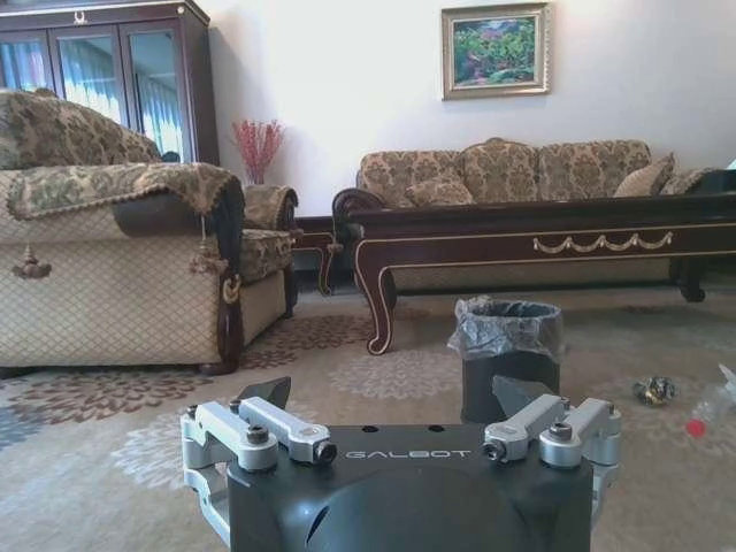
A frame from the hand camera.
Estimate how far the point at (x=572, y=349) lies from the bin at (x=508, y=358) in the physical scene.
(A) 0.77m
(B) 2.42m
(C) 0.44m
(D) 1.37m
A
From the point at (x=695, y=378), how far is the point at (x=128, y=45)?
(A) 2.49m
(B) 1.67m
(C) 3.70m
C
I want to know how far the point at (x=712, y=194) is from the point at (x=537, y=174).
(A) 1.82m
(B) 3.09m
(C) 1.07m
A
